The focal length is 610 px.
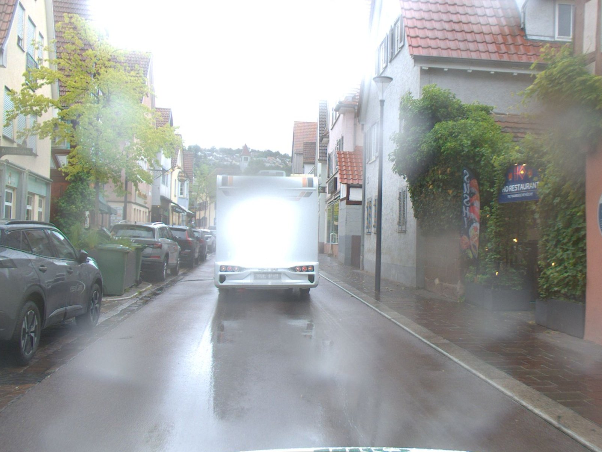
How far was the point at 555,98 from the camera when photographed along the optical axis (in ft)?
27.8

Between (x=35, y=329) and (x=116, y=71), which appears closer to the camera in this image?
(x=35, y=329)

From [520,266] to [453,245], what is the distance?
211 centimetres

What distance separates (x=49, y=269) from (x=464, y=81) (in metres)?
12.2

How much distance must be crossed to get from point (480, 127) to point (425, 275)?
15.9ft

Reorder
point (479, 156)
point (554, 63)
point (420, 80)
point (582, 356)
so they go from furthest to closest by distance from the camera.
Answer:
1. point (420, 80)
2. point (479, 156)
3. point (554, 63)
4. point (582, 356)

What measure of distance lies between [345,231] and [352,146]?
4580 mm

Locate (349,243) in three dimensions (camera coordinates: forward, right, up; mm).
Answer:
(27972, 2235, -765)

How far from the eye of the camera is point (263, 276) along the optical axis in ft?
41.8

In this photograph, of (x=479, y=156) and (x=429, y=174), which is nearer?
(x=479, y=156)

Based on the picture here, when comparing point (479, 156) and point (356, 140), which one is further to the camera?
point (356, 140)

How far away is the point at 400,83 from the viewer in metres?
18.2

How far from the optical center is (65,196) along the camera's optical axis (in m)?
25.9

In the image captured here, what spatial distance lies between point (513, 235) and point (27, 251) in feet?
27.8

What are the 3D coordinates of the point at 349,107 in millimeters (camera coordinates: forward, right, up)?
(30275, 2444, 5615)

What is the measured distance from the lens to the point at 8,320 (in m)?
6.42

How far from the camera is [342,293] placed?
15159 millimetres

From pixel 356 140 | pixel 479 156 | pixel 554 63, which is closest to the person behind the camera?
pixel 554 63

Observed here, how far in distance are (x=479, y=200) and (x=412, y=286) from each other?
4.62m

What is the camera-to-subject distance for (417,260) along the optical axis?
16.1 metres

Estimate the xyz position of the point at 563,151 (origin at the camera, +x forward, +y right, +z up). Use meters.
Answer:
(8.76, 3.86, 1.04)

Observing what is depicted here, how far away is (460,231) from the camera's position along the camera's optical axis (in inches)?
514

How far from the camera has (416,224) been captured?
16171 millimetres
